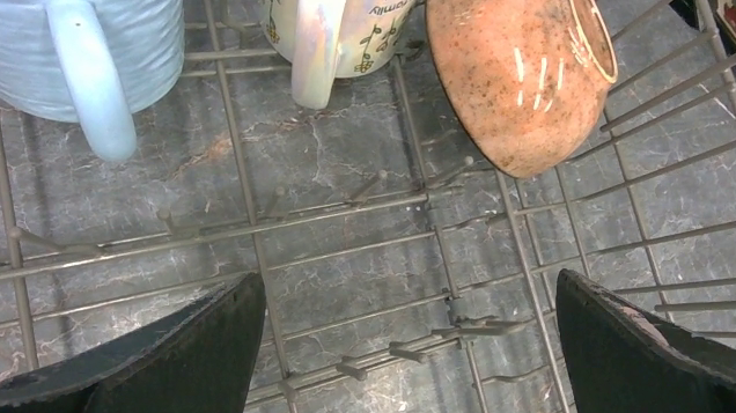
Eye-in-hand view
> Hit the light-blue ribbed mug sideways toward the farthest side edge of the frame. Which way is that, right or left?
right
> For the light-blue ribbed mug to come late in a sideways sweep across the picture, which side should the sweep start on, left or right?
right
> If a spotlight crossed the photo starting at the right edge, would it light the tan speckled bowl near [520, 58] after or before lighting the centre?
before
